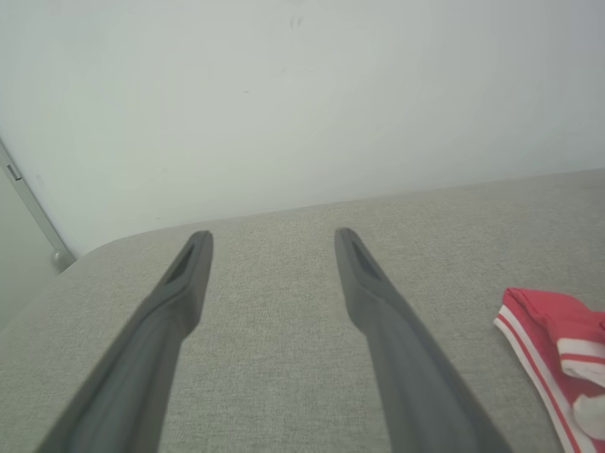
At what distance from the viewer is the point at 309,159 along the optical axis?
60.7 centimetres

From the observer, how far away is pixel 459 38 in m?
0.492

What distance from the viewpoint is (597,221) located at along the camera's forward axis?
12.02 inches

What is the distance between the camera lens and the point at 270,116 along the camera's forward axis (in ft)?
1.866

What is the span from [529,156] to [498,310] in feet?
1.624

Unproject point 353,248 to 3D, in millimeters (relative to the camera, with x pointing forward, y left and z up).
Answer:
(96, -16, -7)

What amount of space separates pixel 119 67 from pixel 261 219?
402 mm

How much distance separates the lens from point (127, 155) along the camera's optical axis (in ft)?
2.048

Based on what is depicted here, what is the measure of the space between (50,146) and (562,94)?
1006 mm

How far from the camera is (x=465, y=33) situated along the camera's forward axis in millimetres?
489

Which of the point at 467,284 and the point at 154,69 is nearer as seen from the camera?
the point at 467,284

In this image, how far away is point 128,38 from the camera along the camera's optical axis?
50.8 cm

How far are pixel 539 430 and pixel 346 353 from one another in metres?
0.116

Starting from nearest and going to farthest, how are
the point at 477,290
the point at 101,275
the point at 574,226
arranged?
the point at 477,290 → the point at 574,226 → the point at 101,275

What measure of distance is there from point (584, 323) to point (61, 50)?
795 millimetres

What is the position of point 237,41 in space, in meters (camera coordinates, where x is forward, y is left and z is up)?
(0.507, 0.110, 0.319)

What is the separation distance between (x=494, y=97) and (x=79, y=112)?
2.575ft

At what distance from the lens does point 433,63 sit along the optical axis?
0.512 m

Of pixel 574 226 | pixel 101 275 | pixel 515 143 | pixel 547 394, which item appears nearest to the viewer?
pixel 547 394

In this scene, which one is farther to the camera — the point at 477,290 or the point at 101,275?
the point at 101,275

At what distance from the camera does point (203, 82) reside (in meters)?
0.542

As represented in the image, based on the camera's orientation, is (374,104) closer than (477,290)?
No

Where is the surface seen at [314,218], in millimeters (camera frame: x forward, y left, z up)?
(422, -17, 11)
